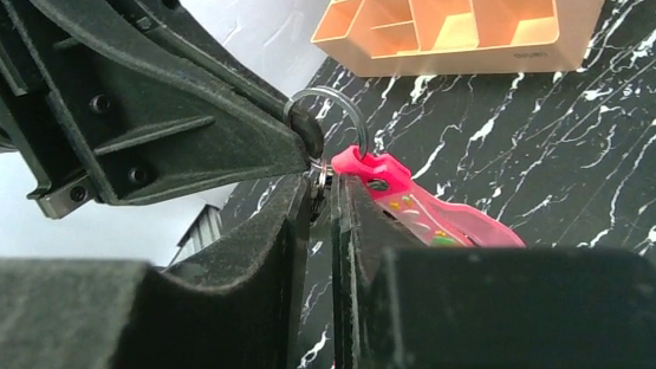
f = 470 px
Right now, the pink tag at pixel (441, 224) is 1.8 inches from the gripper tips.
